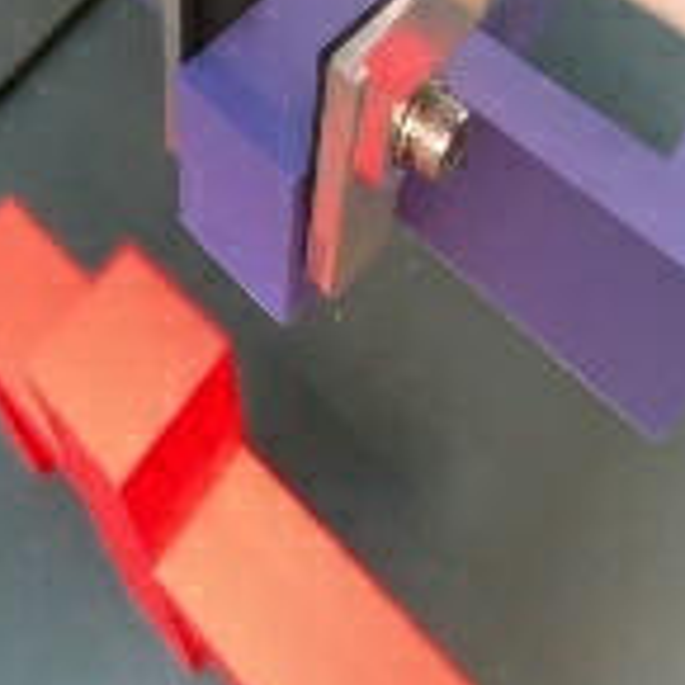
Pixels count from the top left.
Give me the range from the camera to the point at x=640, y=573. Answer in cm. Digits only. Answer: 23.5
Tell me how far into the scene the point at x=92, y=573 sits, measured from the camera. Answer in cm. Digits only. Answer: 22.6
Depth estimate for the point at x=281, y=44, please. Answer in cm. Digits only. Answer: 14.4
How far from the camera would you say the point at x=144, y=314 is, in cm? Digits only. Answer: 14.7
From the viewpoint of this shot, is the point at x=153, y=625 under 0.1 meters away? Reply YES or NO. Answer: NO.
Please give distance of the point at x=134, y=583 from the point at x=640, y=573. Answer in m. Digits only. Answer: 0.149
